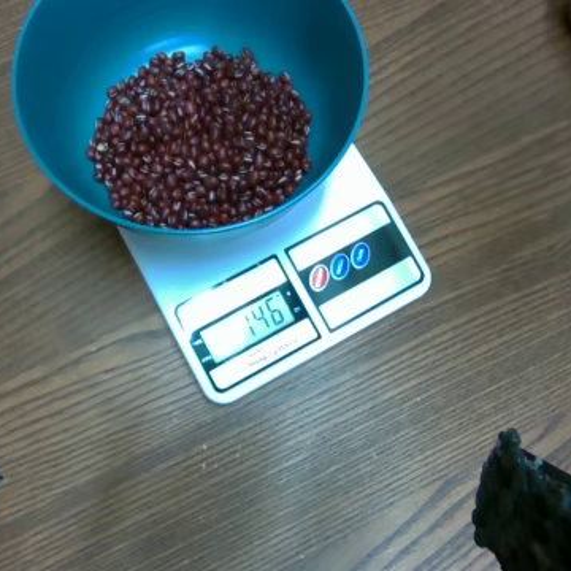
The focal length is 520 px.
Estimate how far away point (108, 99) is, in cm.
30.1
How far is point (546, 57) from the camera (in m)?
0.364
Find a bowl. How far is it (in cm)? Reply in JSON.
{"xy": [89, 40], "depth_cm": 28.1}
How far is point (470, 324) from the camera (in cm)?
31.6
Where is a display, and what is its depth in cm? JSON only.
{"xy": [262, 318], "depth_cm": 29.9}
